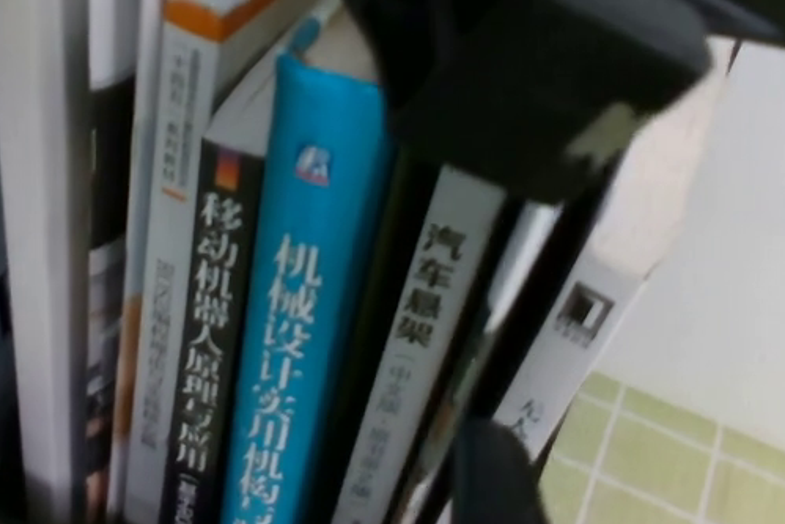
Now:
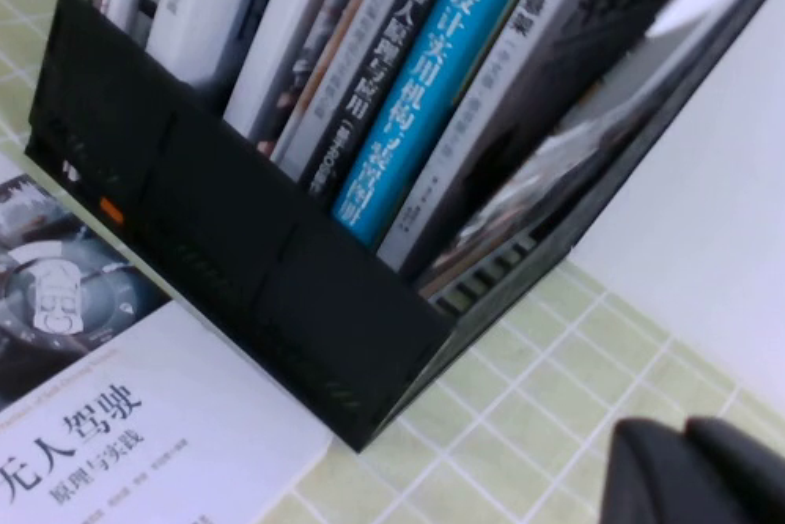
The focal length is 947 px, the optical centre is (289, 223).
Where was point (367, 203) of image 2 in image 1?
out of view
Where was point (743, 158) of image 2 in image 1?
[751, 209]
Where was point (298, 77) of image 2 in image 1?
[99, 397]
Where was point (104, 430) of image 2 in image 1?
out of view
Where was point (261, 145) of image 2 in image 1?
[91, 482]
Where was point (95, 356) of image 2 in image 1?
out of view
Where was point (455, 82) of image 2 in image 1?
[322, 427]
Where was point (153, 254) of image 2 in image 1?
out of view
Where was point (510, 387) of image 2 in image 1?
out of view
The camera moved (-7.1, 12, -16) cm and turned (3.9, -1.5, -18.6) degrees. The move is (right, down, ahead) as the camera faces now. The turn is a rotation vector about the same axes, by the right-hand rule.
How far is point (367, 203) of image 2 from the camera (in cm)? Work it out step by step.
In image 1: out of view, so can't triangulate
Depth by eye ~ 41.8 cm
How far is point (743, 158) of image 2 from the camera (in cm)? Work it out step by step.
In image 1: (751, 209)
Lens distortion: small
With the camera's turn undone = (751, 209) rotated by (-3.9, 1.5, 18.6) degrees = (754, 428)
Shift in y = 428 - 158 = 270 px
Pixels from centre = 428 - 223 = 205 px
Depth = (focal length * move down - pixels from centre * move ahead) / shift = (947 * 12 - 205 * (-16)) / 270 = (11364 - (-3280)) / 270 = 14644 / 270 = 54.2 cm
